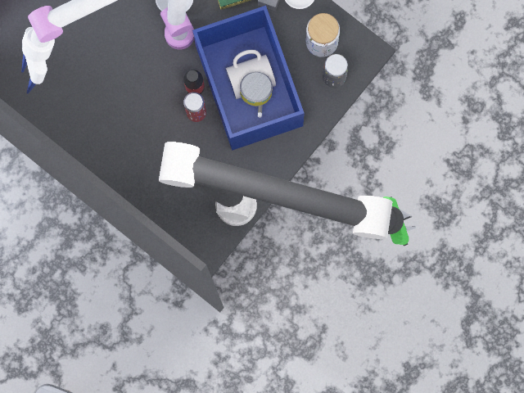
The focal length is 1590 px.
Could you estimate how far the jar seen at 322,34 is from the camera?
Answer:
4.11 m
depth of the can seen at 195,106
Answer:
4.09 m
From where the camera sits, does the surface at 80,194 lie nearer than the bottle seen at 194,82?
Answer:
No
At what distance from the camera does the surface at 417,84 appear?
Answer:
5.09 m
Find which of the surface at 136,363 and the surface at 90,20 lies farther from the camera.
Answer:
The surface at 136,363
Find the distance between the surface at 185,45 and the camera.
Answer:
4.22 m
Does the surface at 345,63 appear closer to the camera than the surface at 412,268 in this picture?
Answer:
Yes
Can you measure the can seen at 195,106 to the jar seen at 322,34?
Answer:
0.38 m
